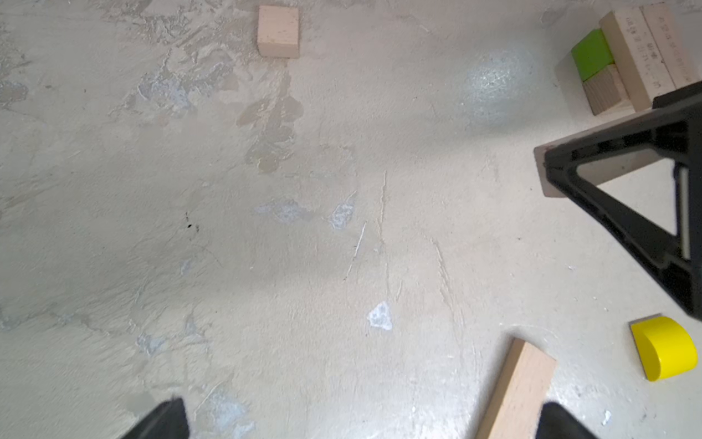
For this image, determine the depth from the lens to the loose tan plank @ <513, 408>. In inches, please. 9.8 in
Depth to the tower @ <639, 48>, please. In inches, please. 10.1 in
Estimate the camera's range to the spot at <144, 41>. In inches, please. 10.8 in
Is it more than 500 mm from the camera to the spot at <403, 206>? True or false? false
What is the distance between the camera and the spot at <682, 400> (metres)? 0.274 m
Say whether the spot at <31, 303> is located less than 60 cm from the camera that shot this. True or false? true
